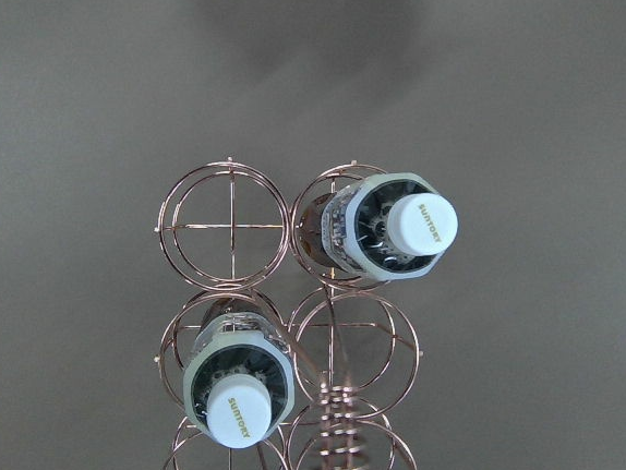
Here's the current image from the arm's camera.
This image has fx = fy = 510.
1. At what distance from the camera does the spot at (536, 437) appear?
About 508 mm from the camera.
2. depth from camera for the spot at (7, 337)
Approximately 516 mm.
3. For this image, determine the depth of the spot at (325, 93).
The depth is 506 mm.
